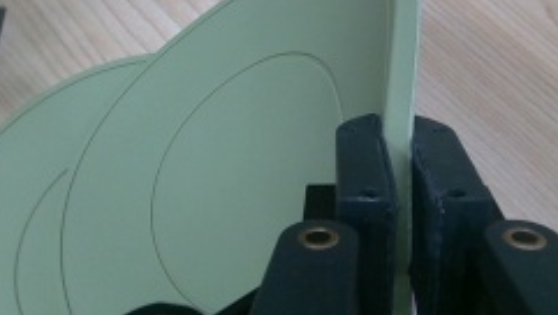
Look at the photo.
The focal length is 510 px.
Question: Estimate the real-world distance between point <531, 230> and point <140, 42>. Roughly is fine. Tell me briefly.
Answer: Straight-line distance, point <531, 230> to point <140, 42>: 203 millimetres.

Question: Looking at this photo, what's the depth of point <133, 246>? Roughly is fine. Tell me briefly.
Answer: The depth at point <133, 246> is 179 millimetres.

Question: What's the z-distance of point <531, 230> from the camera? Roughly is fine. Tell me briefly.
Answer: The z-distance from the camera to point <531, 230> is 70 millimetres.

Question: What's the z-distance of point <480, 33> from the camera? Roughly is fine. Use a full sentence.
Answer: The estimated depth of point <480, 33> from the camera is 206 millimetres.

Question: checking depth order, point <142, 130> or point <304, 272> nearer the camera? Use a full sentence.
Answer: Between point <142, 130> and point <304, 272>, the one closer to the camera is point <304, 272>.

